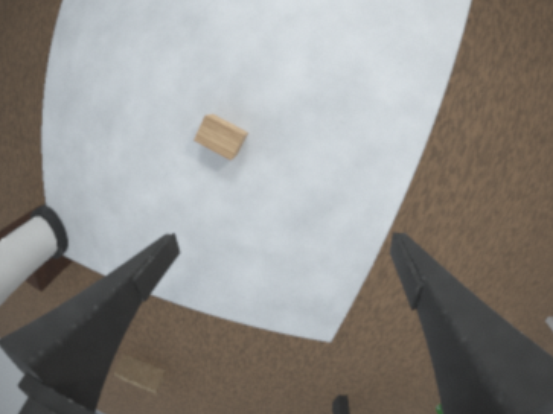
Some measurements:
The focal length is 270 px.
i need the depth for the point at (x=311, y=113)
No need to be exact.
Roughly 247 millimetres.
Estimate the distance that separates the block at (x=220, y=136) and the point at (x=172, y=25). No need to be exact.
The distance is about 138 millimetres.
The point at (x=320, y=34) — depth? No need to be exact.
About 216 millimetres from the camera.
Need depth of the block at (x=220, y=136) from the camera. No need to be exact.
I'd estimate 242 millimetres.
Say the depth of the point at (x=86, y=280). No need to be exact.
Roughly 1433 millimetres from the viewpoint.
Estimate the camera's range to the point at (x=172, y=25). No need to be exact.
It's about 223 millimetres away.
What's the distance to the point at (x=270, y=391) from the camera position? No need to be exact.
The depth is 1661 millimetres.
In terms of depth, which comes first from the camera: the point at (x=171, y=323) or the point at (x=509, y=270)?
Going with the point at (x=509, y=270).
